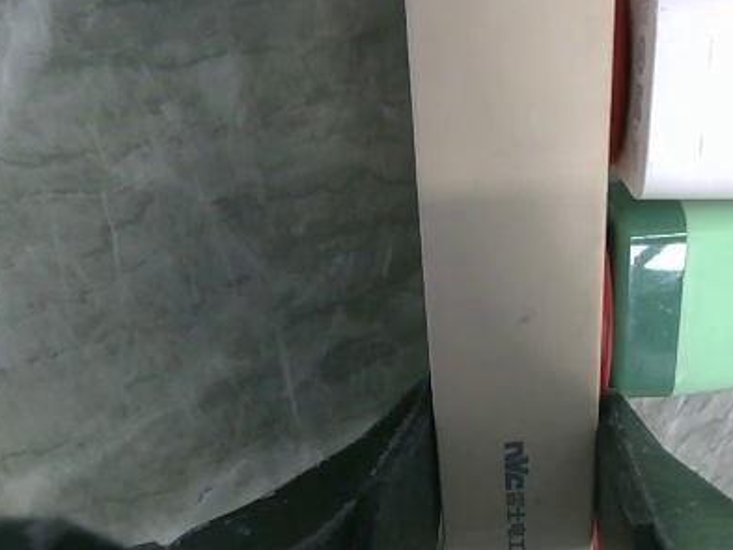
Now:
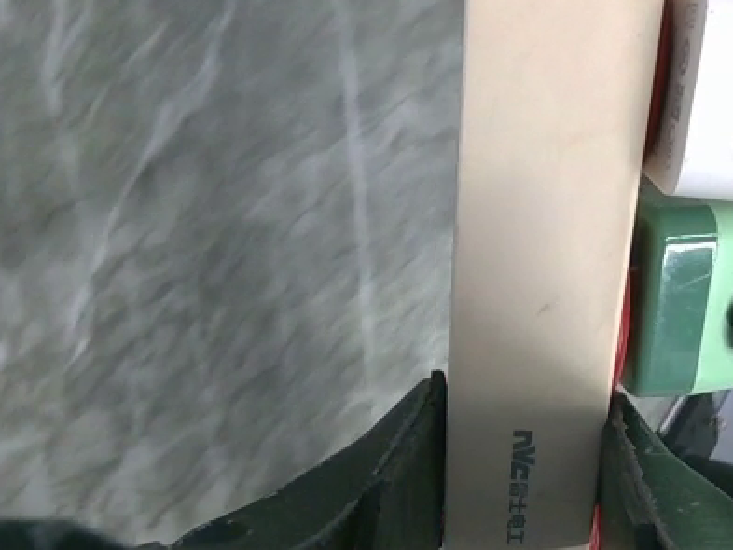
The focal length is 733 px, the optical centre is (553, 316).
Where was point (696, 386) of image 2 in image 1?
moved
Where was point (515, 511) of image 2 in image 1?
moved
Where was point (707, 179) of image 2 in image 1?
moved
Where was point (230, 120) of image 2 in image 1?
out of view
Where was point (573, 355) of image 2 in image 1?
moved
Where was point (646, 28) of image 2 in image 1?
moved
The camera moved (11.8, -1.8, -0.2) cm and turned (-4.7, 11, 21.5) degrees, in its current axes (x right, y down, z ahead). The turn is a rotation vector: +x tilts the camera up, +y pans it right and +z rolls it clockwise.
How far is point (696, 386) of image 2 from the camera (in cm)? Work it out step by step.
In image 1: it moved, so can't triangulate
Depth ≈ 15.5 cm
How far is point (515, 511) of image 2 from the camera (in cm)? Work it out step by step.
In image 1: it moved, so can't triangulate
Depth ≈ 13.4 cm
